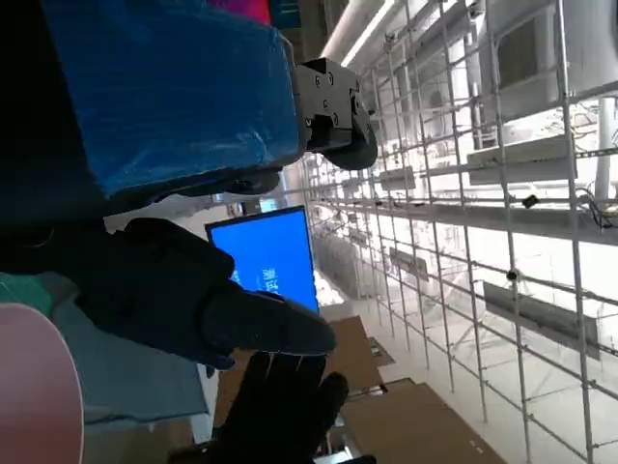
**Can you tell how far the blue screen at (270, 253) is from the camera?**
~1.330 meters

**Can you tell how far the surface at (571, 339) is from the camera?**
~2.724 meters

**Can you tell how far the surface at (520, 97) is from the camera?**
~2.690 meters

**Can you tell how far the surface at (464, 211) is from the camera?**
~3.543 meters

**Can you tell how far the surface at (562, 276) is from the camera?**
~2.752 meters

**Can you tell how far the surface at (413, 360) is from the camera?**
~4.576 meters

